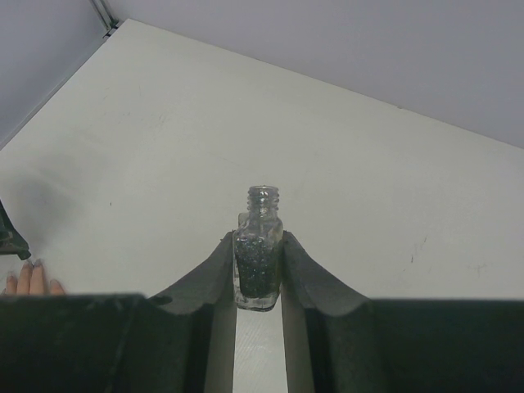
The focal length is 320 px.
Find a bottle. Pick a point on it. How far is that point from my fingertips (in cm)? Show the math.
Where the fingertips would meet: at (260, 238), depth ≈ 14.9 cm
Bottle: at (257, 237), depth ≈ 11.7 cm
Ahead = object depth - fingertip depth = 11.7 - 14.9 = -3.2 cm
Right of the fingertips ≈ -0.1 cm
Down from the fingertips ≈ -0.4 cm
Straight-line distance = √(ahead² + right² + down²) = √((-3.2)² + (-0.1)² + (-0.4)²) = 3.2 cm
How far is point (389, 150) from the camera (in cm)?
60.0
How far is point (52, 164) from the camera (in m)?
0.629
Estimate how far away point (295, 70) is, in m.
0.690
